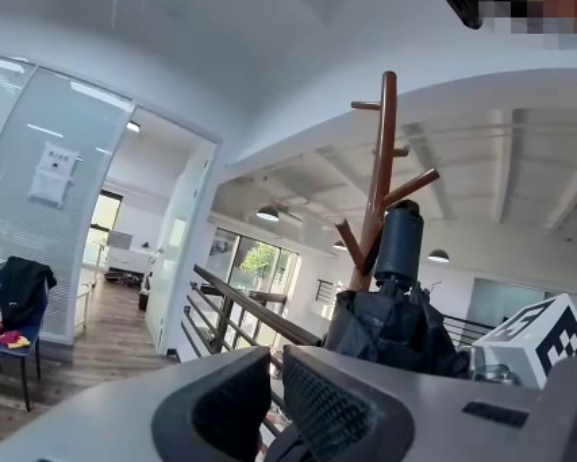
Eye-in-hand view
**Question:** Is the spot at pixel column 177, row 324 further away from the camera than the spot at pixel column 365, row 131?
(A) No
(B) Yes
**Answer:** (B)

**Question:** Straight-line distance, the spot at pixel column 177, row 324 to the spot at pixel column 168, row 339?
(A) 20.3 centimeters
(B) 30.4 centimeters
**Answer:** (A)

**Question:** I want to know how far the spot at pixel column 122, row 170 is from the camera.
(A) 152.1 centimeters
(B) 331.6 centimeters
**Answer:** (B)

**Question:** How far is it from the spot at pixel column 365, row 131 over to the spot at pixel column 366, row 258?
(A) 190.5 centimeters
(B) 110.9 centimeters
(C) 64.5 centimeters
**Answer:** (B)

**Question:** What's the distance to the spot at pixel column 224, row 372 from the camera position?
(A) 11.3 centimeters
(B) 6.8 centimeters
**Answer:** (B)

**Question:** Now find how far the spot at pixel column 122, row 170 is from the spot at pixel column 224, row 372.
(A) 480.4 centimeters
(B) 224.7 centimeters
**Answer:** (A)

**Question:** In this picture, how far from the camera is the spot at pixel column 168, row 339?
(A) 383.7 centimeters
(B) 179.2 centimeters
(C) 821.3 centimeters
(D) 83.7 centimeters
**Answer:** (B)

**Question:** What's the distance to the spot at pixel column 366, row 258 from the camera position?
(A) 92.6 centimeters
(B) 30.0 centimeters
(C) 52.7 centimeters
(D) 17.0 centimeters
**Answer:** (B)

